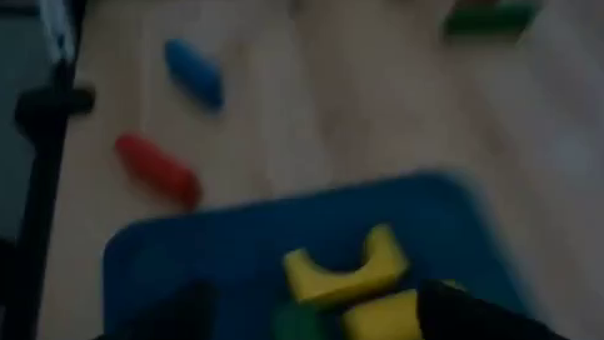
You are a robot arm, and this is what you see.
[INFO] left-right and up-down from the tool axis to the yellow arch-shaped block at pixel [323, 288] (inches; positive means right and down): [0.5, 1.8]
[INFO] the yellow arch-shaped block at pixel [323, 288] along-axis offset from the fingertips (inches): 3.3
